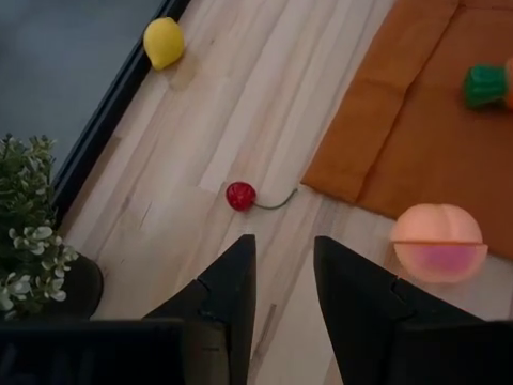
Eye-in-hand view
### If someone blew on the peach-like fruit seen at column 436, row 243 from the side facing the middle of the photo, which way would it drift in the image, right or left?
Right.

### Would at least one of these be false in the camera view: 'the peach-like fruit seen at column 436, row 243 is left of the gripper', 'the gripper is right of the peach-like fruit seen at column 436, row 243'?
Yes.

